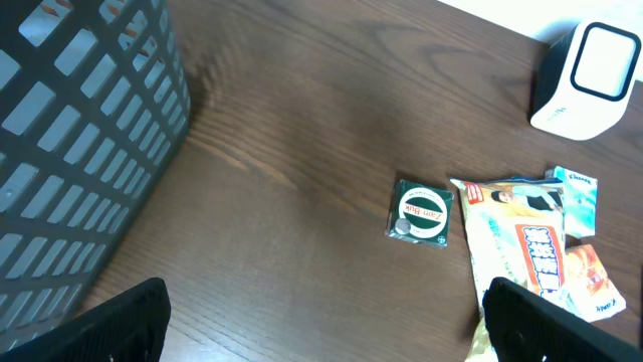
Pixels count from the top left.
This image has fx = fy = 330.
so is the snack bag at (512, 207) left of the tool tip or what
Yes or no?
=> no
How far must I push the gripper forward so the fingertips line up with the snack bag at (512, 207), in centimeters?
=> Something like 22.4 cm.
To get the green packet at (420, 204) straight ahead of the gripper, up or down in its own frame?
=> Move down.
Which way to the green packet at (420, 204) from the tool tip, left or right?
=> Right.
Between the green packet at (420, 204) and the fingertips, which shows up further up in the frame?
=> The green packet at (420, 204) is further up in the frame.
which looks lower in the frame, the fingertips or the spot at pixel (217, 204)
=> In the frame, the fingertips appear lower than the spot at pixel (217, 204).
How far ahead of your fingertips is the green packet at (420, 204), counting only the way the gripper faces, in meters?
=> About 0.239 m along the axis.
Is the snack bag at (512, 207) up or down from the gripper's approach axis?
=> Go down.
